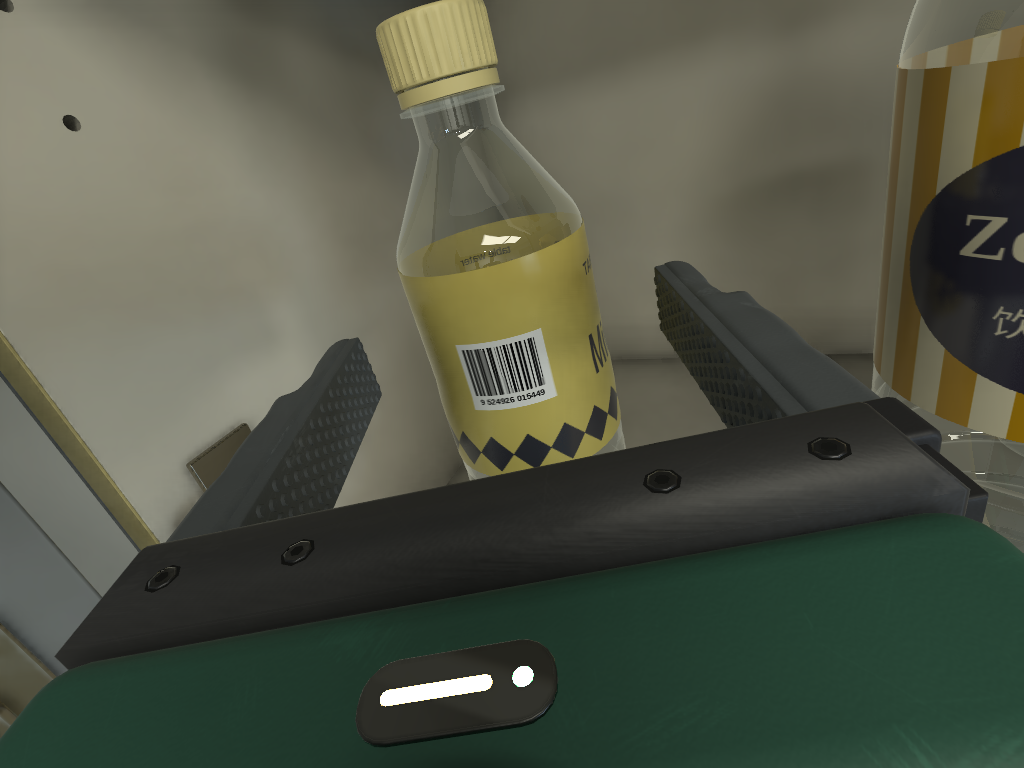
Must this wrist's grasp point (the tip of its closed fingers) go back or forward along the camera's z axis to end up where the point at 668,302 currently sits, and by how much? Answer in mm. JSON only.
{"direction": "back", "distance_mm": 22}

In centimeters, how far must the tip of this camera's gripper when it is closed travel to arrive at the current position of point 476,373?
2.7

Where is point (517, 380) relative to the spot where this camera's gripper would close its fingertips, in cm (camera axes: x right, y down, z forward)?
(0.2, 1.7, -2.2)

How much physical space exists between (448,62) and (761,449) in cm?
12.5

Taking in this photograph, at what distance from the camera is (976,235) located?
0.377 ft

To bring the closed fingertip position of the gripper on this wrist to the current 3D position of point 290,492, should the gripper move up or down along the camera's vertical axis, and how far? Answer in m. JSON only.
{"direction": "down", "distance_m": 0.043}

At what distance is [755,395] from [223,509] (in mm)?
108

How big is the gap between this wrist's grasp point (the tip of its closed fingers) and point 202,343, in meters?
0.120

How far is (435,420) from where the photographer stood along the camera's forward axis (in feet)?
1.110

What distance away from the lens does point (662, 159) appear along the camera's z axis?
350 mm

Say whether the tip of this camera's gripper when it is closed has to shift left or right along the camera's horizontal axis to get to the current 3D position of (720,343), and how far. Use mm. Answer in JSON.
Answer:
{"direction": "right", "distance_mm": 48}

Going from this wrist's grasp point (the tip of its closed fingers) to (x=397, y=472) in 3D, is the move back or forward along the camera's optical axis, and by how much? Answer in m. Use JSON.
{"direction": "forward", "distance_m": 0.120}

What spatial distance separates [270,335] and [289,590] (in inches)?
7.34

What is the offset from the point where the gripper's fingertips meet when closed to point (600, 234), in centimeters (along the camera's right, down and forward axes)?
(6.6, -9.4, 20.8)

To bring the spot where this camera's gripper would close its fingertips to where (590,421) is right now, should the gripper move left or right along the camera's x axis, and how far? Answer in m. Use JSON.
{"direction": "right", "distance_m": 0.027}

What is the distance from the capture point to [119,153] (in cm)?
17.8

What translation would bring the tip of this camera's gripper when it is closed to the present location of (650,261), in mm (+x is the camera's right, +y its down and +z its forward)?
(102, -72, 204)

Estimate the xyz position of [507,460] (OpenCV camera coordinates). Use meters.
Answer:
(-0.002, 0.026, 0.177)

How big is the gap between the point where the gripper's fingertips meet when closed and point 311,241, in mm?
125

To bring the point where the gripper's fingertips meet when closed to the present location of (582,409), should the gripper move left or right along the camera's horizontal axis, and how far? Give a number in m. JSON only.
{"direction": "right", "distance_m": 0.024}
